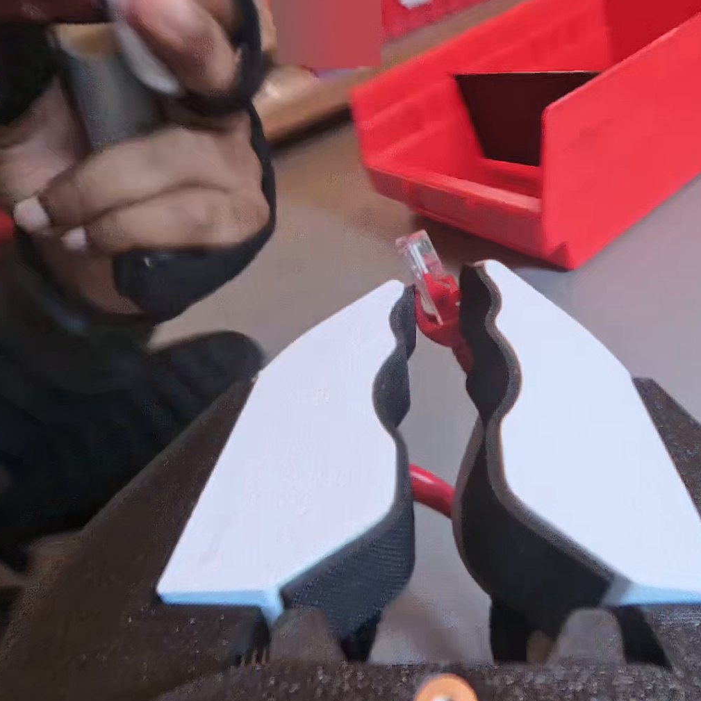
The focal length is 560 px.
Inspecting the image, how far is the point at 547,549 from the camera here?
0.215ft

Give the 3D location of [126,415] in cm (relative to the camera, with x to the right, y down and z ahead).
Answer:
(-12.7, 3.8, 36.9)

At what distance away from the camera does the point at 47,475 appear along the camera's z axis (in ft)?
1.165

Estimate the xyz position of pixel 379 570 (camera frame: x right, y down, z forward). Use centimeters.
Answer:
(0.5, 2.8, 7.3)

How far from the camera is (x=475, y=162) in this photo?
0.467 meters

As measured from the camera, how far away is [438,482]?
0.508 ft

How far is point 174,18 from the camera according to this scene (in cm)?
13.3

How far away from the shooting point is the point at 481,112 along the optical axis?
16.98 inches

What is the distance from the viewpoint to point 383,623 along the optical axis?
0.210 meters

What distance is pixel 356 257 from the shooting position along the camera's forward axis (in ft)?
1.454

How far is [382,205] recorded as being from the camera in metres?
0.500
